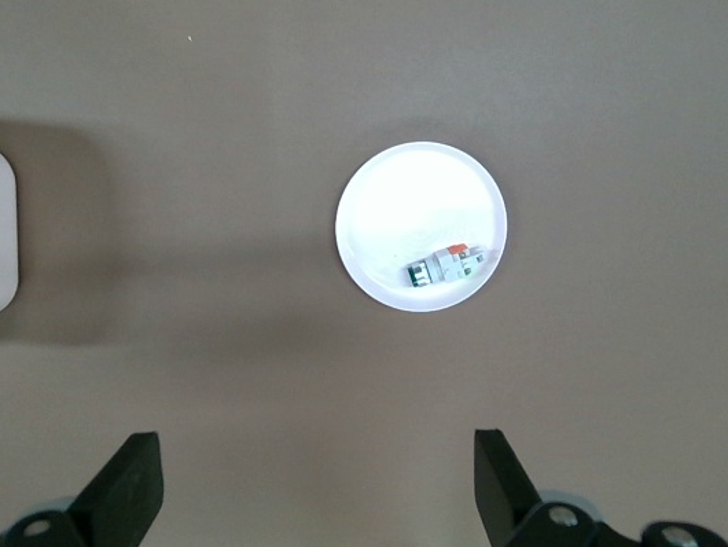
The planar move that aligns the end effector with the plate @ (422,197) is 9.1 centimeters right and 6.5 centimeters up.
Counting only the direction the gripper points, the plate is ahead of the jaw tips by 43.0 centimeters.
